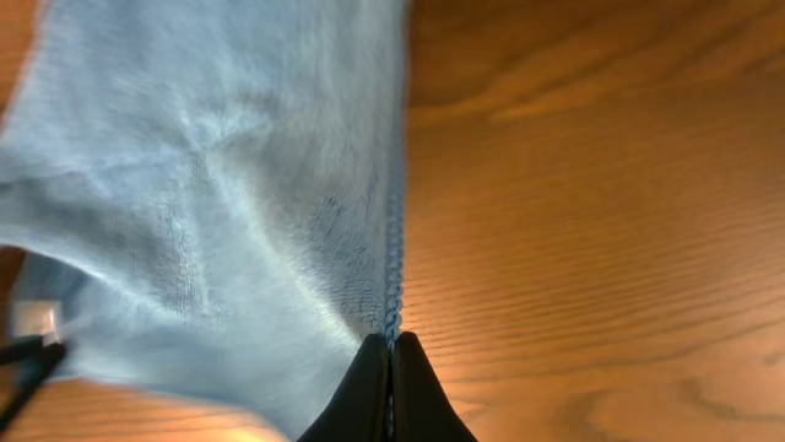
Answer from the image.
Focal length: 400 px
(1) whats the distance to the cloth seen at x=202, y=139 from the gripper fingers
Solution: 0.194 m.
